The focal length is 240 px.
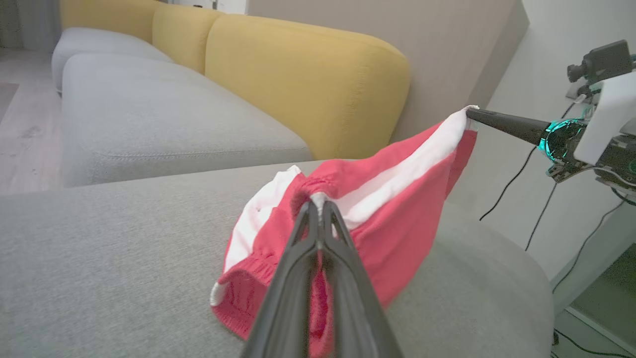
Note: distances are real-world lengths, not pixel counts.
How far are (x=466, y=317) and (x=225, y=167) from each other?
0.524 metres

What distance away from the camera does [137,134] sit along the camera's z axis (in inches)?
18.92

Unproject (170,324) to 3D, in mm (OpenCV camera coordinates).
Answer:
(-105, 96, 168)

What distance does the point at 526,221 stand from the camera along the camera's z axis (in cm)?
86.8

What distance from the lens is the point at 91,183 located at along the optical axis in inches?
16.56

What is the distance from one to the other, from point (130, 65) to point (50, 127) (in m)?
0.560

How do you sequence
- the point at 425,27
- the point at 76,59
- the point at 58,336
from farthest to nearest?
the point at 76,59 > the point at 425,27 > the point at 58,336

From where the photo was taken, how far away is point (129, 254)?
20.6cm

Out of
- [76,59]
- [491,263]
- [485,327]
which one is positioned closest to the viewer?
[485,327]

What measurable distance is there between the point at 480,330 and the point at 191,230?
0.330m

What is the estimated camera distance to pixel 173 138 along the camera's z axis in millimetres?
512

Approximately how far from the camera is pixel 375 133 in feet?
2.786

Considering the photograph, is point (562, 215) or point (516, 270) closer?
point (516, 270)

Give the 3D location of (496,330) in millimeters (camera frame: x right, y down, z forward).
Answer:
(204, 161, 270)

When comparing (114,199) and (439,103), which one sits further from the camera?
(439,103)

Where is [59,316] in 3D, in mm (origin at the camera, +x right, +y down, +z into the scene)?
(-172, 84, 151)

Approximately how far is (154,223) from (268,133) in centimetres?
48.7

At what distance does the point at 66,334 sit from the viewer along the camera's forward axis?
0.144 m

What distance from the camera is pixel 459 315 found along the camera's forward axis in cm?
26.9

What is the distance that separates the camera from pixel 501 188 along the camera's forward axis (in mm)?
926

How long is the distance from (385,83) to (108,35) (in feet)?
6.537

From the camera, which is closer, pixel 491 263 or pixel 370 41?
pixel 491 263

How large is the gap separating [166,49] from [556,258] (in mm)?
2552
